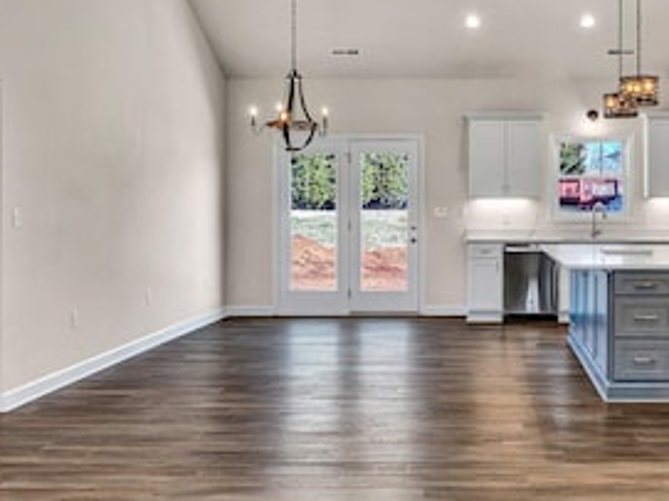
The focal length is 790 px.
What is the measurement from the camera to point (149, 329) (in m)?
7.54

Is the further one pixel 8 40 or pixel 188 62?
pixel 188 62

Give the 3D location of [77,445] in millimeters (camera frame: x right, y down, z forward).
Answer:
(-1282, 1005, 4527)

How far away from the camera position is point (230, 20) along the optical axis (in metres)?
8.60

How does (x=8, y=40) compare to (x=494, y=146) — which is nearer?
(x=8, y=40)

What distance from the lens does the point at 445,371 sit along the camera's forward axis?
6.07 m

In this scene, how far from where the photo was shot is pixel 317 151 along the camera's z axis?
9.57 meters

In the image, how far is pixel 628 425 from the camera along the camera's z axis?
433 centimetres

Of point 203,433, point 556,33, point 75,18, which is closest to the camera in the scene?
point 203,433

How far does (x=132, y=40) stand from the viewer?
7.01 metres

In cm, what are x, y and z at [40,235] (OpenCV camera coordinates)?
(-185, -11, 569)

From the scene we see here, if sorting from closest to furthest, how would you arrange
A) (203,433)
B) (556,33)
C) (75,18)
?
1. (203,433)
2. (75,18)
3. (556,33)

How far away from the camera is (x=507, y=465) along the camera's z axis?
3.77m

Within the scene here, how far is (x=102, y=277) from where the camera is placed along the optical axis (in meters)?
6.57

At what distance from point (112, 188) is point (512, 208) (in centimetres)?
451

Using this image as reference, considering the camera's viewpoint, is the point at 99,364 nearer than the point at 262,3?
Yes

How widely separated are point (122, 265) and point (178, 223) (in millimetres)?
1337

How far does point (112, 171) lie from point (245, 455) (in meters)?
3.26

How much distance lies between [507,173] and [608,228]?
135 centimetres

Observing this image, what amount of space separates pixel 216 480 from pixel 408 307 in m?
5.77

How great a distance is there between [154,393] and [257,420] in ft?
3.64

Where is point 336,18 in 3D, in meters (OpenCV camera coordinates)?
(0.06, -2.43, 8.38)

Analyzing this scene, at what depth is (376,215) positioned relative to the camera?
9.48 m
